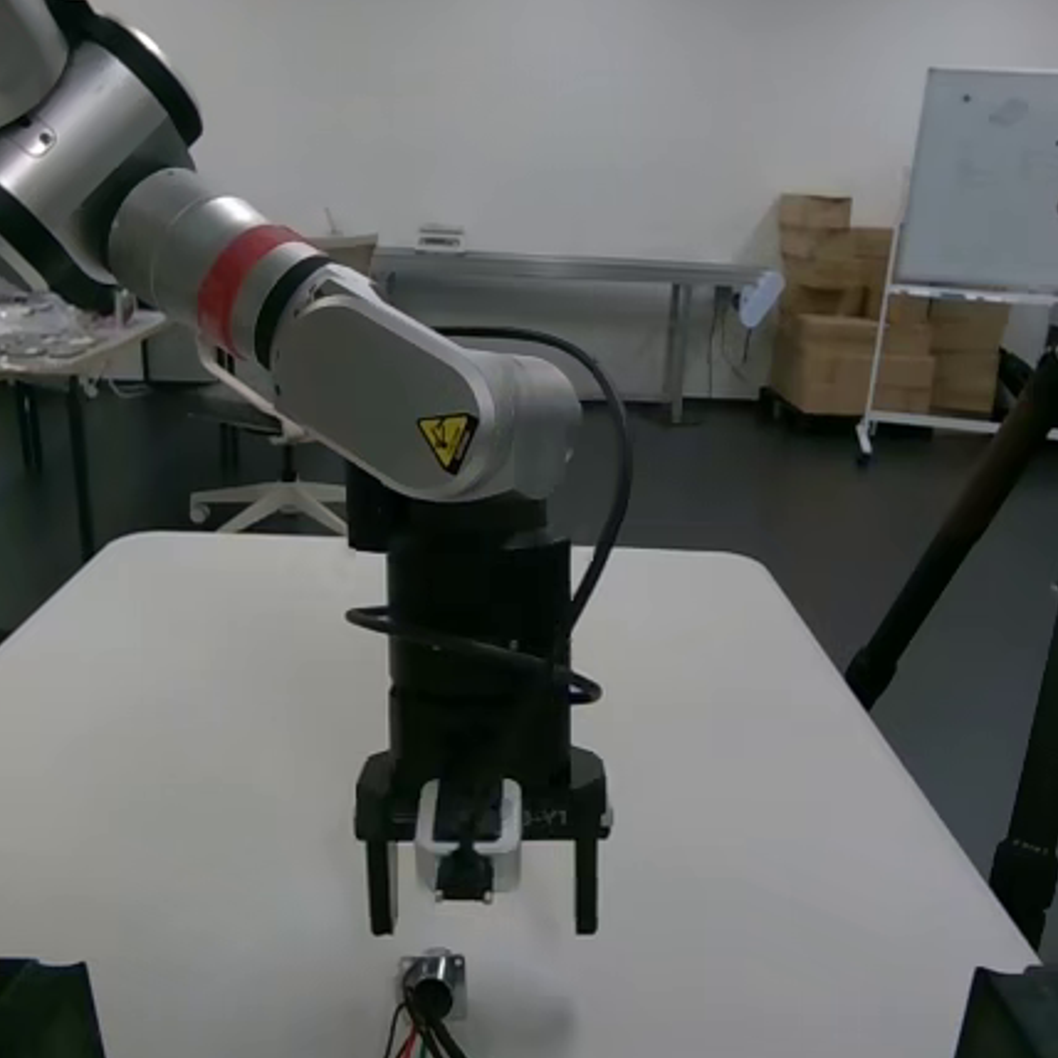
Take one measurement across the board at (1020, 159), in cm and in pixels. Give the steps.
Actual size: about 92.4 cm
Edges: (1011, 286), (1027, 72)
Size in pixels = sqrt((1027 - 1011)^2 + (286 - 72)^2) = 215 px
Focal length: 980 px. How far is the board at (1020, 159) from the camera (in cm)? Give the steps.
Distance = focal length * actual size / size in pixels = 980 * 92.4 / 215 = 421.2 cm
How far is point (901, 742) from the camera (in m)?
2.426
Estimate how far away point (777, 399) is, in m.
5.479
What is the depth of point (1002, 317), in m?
4.951
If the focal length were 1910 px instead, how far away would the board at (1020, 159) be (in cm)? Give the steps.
Distance = focal length * actual size / size in pixels = 1910 * 92.4 / 215 = 820.9 cm
